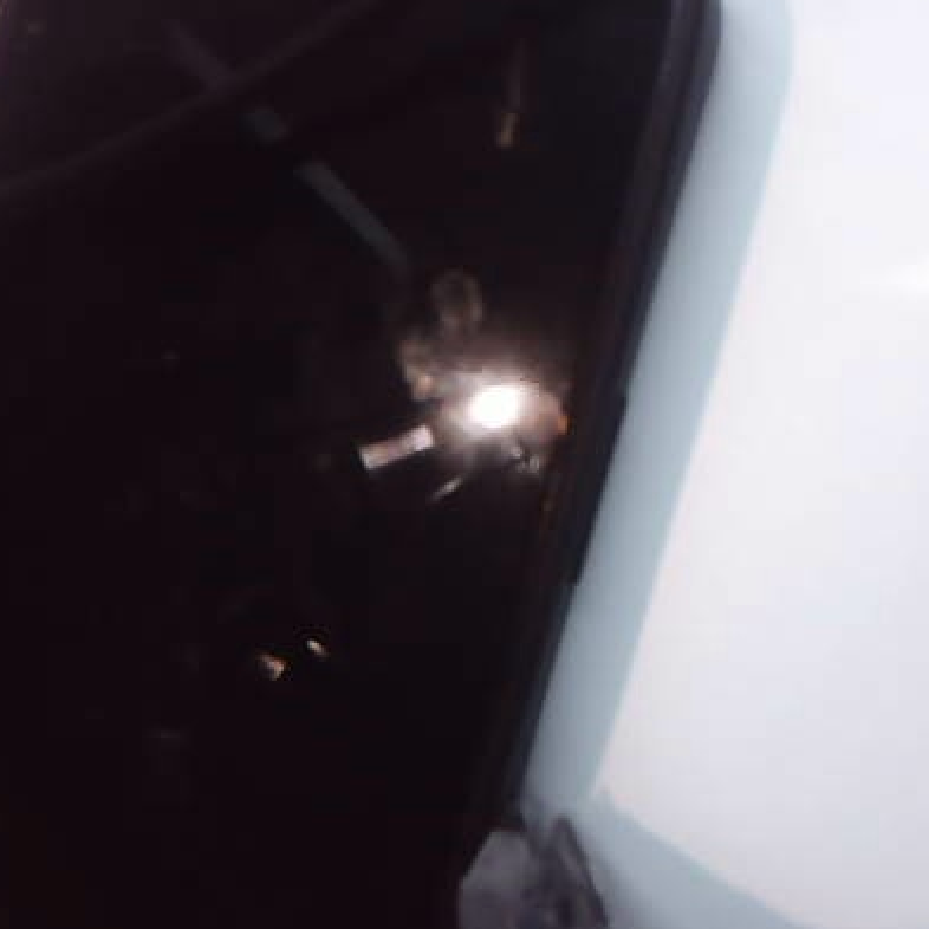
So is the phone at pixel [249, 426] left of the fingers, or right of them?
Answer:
Left, no doubt.
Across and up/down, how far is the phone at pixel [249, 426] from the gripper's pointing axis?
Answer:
Shift 1.2 inches to the left and 0.9 inches up.
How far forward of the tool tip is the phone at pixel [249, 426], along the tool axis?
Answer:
The phone at pixel [249, 426] is 1.2 inches ahead.
